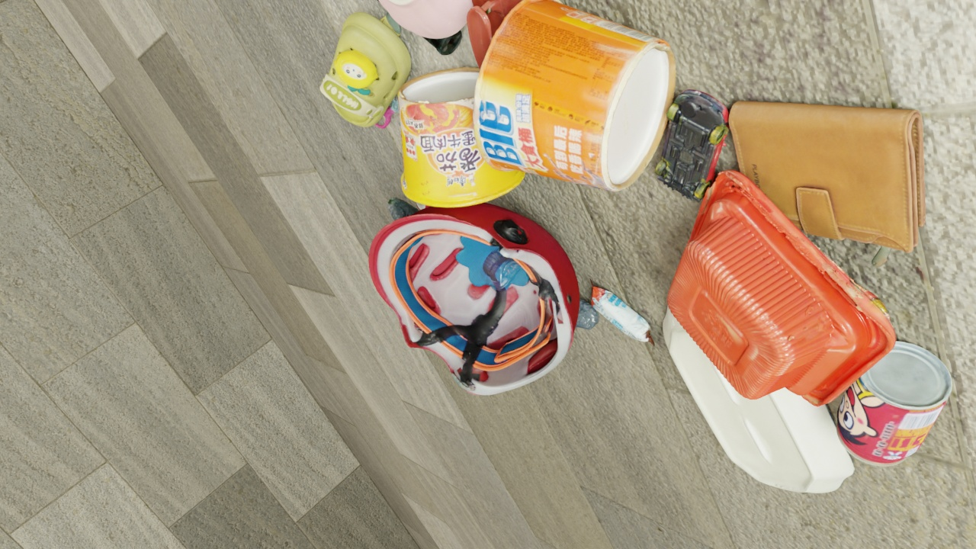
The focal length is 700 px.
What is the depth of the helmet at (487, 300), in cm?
79.9
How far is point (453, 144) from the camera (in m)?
0.688
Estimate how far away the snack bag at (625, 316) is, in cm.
81.4
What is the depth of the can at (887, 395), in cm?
57.5
